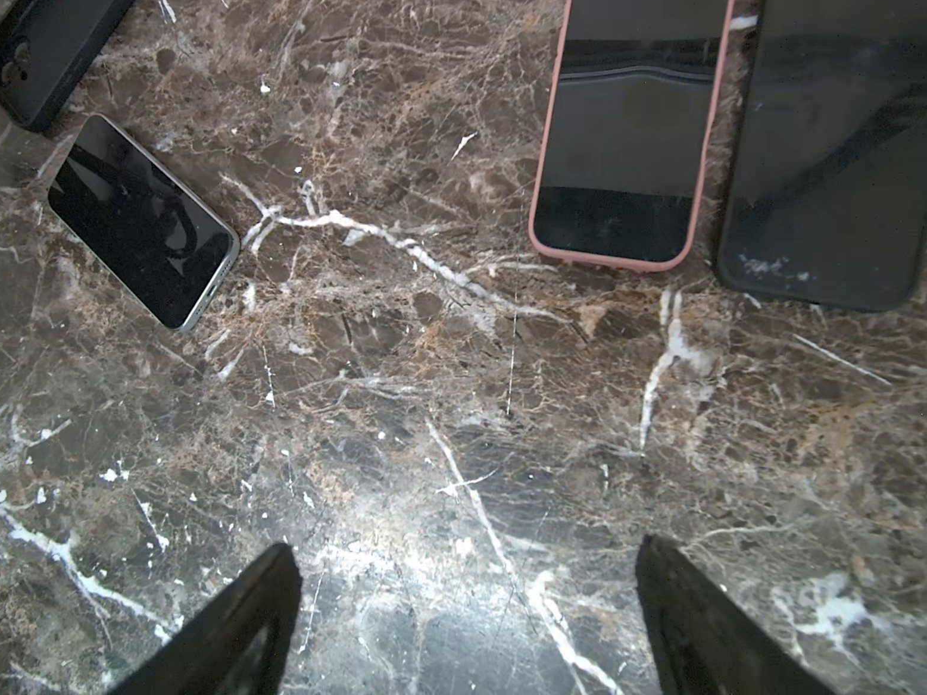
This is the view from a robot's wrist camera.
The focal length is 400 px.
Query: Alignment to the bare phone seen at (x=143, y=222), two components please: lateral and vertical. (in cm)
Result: left: 20.4 centimetres, then up: 3.3 centimetres
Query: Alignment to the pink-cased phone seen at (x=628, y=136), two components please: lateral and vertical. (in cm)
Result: right: 7.6 centimetres, then up: 8.1 centimetres
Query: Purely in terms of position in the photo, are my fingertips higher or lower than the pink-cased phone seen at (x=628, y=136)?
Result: lower
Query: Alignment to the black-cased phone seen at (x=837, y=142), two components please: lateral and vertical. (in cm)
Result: right: 15.6 centimetres, then up: 8.0 centimetres
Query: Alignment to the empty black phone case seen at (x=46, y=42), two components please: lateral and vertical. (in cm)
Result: left: 30.6 centimetres, then up: 13.5 centimetres
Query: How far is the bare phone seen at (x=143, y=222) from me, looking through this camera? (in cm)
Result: ~25.4 centimetres
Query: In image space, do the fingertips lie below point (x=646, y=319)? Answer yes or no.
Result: yes
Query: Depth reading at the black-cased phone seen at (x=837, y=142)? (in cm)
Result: ~16.6 centimetres
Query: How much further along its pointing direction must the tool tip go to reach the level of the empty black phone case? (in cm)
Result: ~29.4 centimetres
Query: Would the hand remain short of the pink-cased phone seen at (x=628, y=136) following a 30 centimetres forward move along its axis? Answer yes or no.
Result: no
